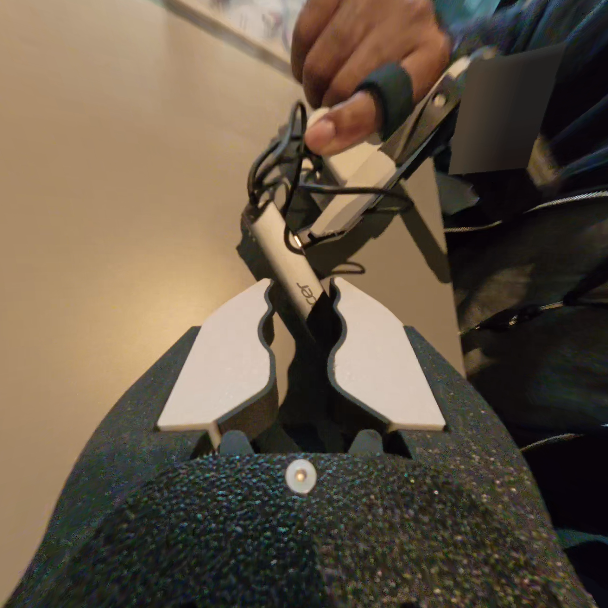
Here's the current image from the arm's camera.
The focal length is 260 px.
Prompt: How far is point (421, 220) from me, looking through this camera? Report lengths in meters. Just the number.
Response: 0.269

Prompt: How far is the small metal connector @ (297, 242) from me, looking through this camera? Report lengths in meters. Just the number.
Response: 0.148

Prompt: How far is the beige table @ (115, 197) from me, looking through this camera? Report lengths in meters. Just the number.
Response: 0.150

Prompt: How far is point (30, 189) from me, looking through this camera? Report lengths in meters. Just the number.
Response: 0.134

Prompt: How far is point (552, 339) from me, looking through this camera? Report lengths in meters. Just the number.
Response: 0.226

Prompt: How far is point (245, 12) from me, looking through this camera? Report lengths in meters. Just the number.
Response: 0.238

